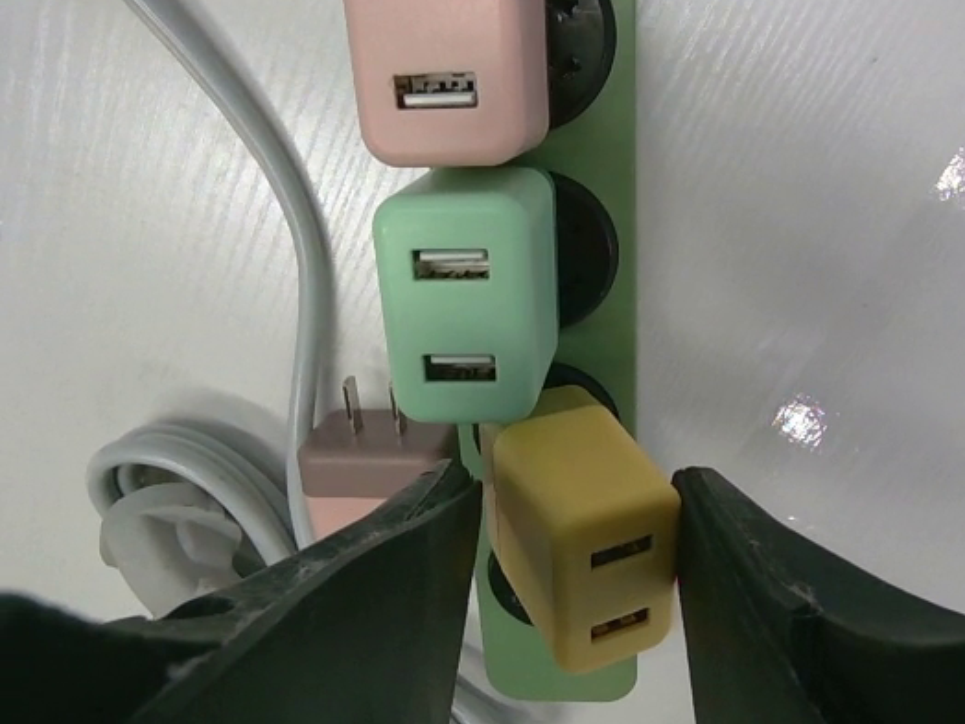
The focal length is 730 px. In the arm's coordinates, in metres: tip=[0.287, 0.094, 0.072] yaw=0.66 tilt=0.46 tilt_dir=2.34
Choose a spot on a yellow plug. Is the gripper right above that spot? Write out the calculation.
Yellow plug: at (582, 513)
Spot straight below the gripper: (572, 473)
Error right in the image ≈ 0.004 m
Error up in the image ≈ 0.010 m (measured parallel to the ground, though from here the point appears below the landing spot)
Image right, in the arm's axes = (cos(yaw), sin(yaw)) = (cos(0.66), sin(0.66)) = (0.790, 0.613)
Image up, in the arm's axes = (-sin(yaw), cos(yaw)) = (-0.613, 0.790)
Move = error right × image right + error up × image up = 0.004 × (0.790, 0.613) + 0.010 × (-0.613, 0.790) = (-0.003, 0.010) m
New position = tip + move = (0.287, 0.094) + (-0.003, 0.010) = (0.284, 0.104) m
Length of the move = √((-0.003)² + 0.010²) = 0.010 m
Lined up (within 0.02 m)? 0.010 < 0.02, so yes
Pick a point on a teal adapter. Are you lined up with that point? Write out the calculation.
Teal adapter: at (465, 236)
Spot straight below the gripper: (572, 473)
Error right in the image ≈ -0.016 m
Error up in the image ≈ 0.051 m
Image right, in the arm's axes = (cos(yaw), sin(yaw)) = (cos(0.66), sin(0.66)) = (0.790, 0.613)
Image up, in the arm's axes = (-sin(yaw), cos(yaw)) = (-0.613, 0.790)
Move = error right × image right + error up × image up = -0.016 × (0.790, 0.613) + 0.051 × (-0.613, 0.790) = (-0.044, 0.030) m
New position = tip + move = (0.287, 0.094) + (-0.044, 0.030) = (0.243, 0.124) m
Length of the move = √((-0.044)² + 0.030²) = 0.053 m
Lined up (within 0.02 m)? 0.053 ≥ 0.02, so no
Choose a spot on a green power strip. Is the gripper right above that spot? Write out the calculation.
Green power strip: at (592, 150)
Spot straight below the gripper: (572, 473)
Error right in the image ≈ 0.002 m
Error up in the image ≈ 0.060 m
Image right, in the arm's axes = (cos(yaw), sin(yaw)) = (cos(0.66), sin(0.66)) = (0.790, 0.613)
Image up, in the arm's axes = (-sin(yaw), cos(yaw)) = (-0.613, 0.790)
Move = error right × image right + error up × image up = 0.002 × (0.790, 0.613) + 0.060 × (-0.613, 0.790) = (-0.035, 0.049) m
New position = tip + move = (0.287, 0.094) + (-0.035, 0.049) = (0.252, 0.143) m
Length of the move = √((-0.035)² + 0.049²) = 0.060 m
Lined up (within 0.02 m)? 0.060 ≥ 0.02, so no
